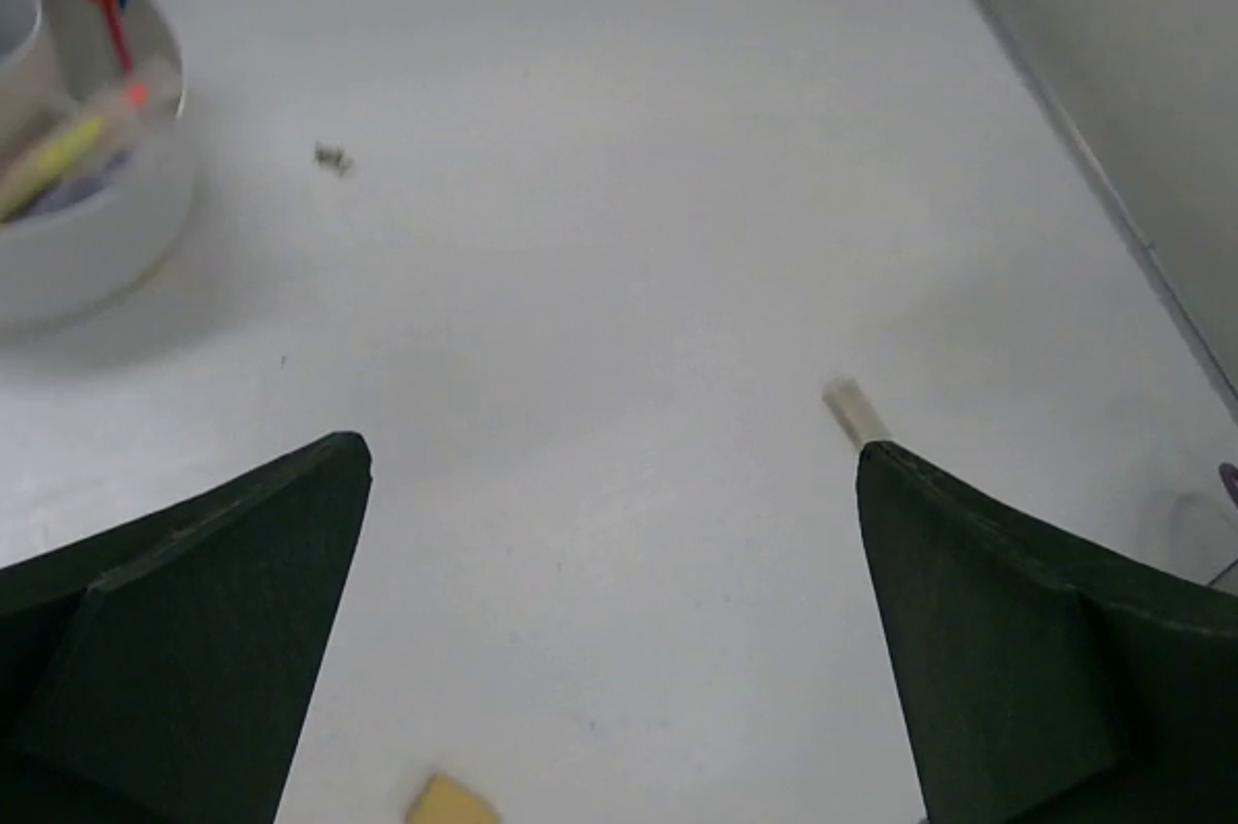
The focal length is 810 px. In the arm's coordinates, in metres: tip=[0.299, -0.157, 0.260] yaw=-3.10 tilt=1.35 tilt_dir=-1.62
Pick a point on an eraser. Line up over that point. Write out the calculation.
Eraser: pixel (454, 810)
Going straight down, the gripper lands at: (400, 622)
Offset right in the picture ≈ 0.029 m
Offset up in the picture ≈ -0.073 m
Picture right, in the arm's axes = (cos(yaw), sin(yaw)) = (cos(-3.10), sin(-3.10)) = (-0.999, -0.042)
Picture up, in the arm's axes = (-sin(yaw), cos(yaw)) = (0.042, -0.999)
Move = offset right * picture right + offset up * picture up = 0.029 * (-0.999, -0.042) + (-0.073) * (0.042, -0.999) = (-0.032, 0.072) m
Goal = tip + move = (0.299, -0.157) + (-0.032, 0.072) = (0.267, -0.085) m
Length of the move = sqrt((-0.032)^2 + 0.072^2) = 0.079 m
Lined up before the move (within 0.02 m)? 0.079 >= 0.02, so no
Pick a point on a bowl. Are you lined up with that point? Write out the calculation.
Bowl: pixel (77, 232)
Going straight down, the gripper lands at: (400, 622)
Offset right in the picture ≈ -0.141 m
Offset up in the picture ≈ 0.114 m
Picture right, in the arm's axes = (cos(yaw), sin(yaw)) = (cos(-3.10), sin(-3.10)) = (-0.999, -0.042)
Picture up, in the arm's axes = (-sin(yaw), cos(yaw)) = (0.042, -0.999)
Move = offset right * picture right + offset up * picture up = -0.141 * (-0.999, -0.042) + 0.114 * (0.042, -0.999) = (0.146, -0.108) m
Goal = tip + move = (0.299, -0.157) + (0.146, -0.108) = (0.445, -0.265) m
Length of the move = sqrt(0.146^2 + (-0.108)^2) = 0.182 m
Lined up (within 0.02 m)? 0.182 >= 0.02, so no
